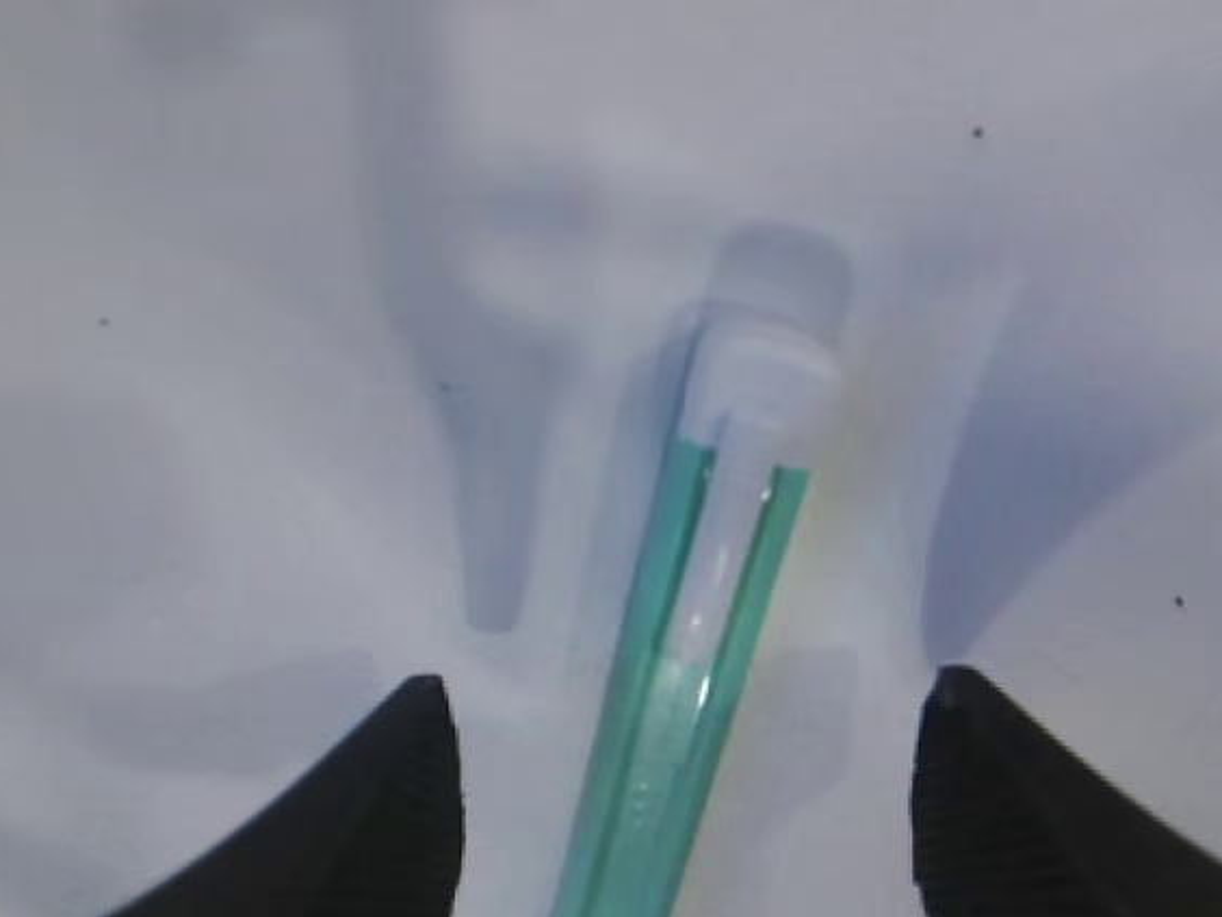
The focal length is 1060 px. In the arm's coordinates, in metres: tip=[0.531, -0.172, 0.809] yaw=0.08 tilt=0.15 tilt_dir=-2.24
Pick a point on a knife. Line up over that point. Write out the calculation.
Knife: pixel (707, 631)
Spot straight below the gripper: (679, 696)
Error right in the picture: about 0.003 m
Error up in the picture: about 0.010 m
Picture right, in the arm's axes = (cos(yaw), sin(yaw)) = (cos(0.08), sin(0.08)) = (0.997, 0.080)
Picture up, in the arm's axes = (-sin(yaw), cos(yaw)) = (-0.080, 0.997)
Move = error right * picture right + error up * picture up = 0.003 * (0.997, 0.080) + 0.010 * (-0.080, 0.997) = (0.002, 0.010) m
Goal = tip + move = (0.531, -0.172) + (0.002, 0.010) = (0.533, -0.162) m
Length of the move = sqrt(0.002^2 + 0.010^2) = 0.010 m
Lined up before the move (within 0.02 m)? 0.010 < 0.02, so yes
